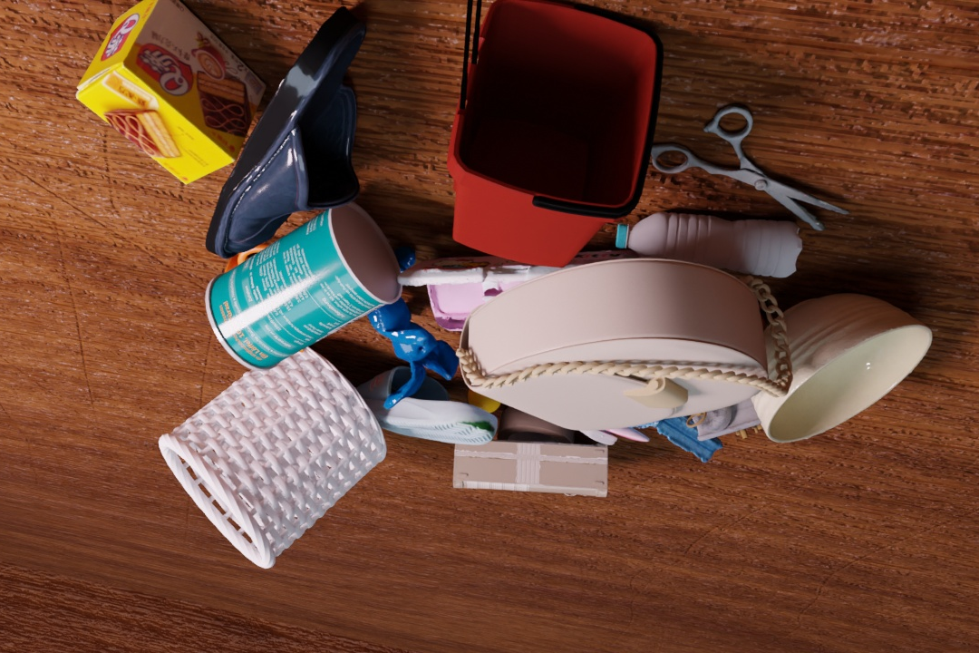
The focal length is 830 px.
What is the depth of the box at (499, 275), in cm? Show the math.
Endpoints: (401, 274), (634, 257)
True span ≈ 20.5 cm
Span in the image = sqrt((634 - 401)^2 + (274 - 257)^2) = 234 px
Distance from the camera = focal length * true span / span in the image = 830 * 20.5 / 234 = 72.7 cm
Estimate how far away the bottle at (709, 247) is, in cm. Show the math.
Endpoints: (617, 233), (801, 252)
True span ≈ 14.7 cm
Span in the image = sqrt((801 - 617)^2 + (252 - 233)^2) = 185 px
Distance from the camera = focal length * true span / span in the image = 830 * 14.7 / 185 = 66.0 cm
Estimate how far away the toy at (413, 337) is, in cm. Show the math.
Endpoints: (396, 248), (450, 380)
True span ≈ 14.0 cm
Span in the image = sqrt((450 - 396)^2 + (380 - 248)^2) = 143 px
Distance from the camera = focal length * true span / span in the image = 830 * 14.0 / 143 = 81.3 cm
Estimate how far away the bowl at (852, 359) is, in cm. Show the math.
Endpoints: (761, 426), (927, 327)
True span ≈ 16.5 cm
Span in the image = sqrt((927 - 761)^2 + (426 - 327)^2) = 193 px
Distance from the camera = focal length * true span / span in the image = 830 * 16.5 / 193 = 71.0 cm
